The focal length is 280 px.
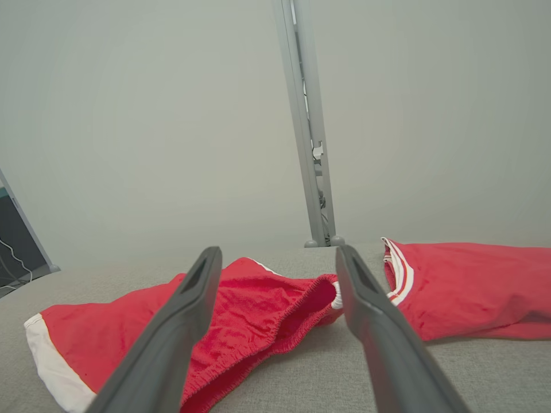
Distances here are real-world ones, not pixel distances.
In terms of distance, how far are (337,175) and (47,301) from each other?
2.110ft

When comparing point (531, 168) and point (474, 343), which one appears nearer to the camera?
point (474, 343)

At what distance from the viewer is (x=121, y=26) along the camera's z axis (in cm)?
68.1

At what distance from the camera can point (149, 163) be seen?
784 millimetres

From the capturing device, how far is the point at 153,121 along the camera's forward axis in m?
0.74

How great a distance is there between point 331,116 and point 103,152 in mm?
633

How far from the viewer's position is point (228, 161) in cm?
74.1

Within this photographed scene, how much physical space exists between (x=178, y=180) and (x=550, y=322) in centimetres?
77.1

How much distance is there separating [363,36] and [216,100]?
0.35m

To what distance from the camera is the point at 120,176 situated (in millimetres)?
814

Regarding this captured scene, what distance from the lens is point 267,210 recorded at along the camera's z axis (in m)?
0.77

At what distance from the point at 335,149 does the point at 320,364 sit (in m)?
0.55

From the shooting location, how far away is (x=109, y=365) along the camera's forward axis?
26.6 centimetres

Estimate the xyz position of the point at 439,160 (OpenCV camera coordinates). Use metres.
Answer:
(0.374, -0.105, 0.649)

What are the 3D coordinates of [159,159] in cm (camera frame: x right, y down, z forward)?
(-31.8, -12.6, 77.6)

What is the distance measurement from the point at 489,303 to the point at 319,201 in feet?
1.71

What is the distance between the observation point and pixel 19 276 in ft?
4.76

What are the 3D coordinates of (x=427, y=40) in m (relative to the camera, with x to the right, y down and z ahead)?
(0.306, -0.334, 0.584)

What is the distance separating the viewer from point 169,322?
0.223 ft

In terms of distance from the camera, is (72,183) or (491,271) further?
(72,183)

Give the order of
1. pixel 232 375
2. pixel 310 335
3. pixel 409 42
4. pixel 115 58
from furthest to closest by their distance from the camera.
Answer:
pixel 115 58, pixel 409 42, pixel 310 335, pixel 232 375

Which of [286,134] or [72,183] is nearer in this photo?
[286,134]

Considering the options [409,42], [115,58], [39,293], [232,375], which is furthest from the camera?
[115,58]
